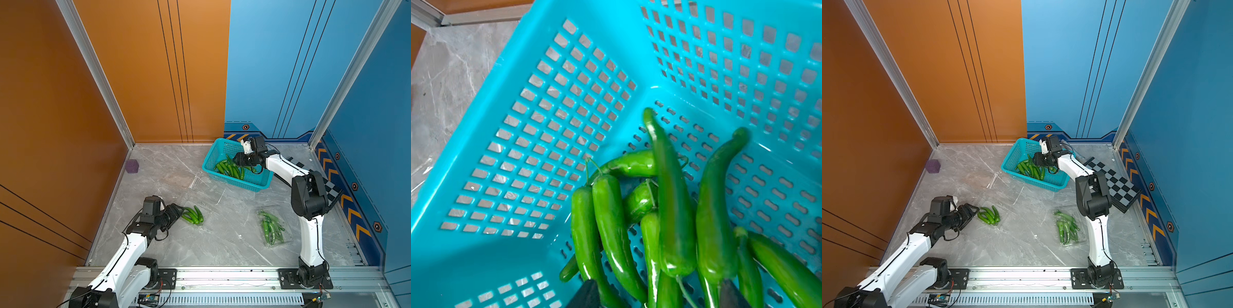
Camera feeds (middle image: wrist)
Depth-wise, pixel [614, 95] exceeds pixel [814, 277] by 4 in.
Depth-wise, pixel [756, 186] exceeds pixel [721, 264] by 2 in.
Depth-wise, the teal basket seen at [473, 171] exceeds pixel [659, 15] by 2 in.
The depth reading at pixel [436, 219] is 7 in.
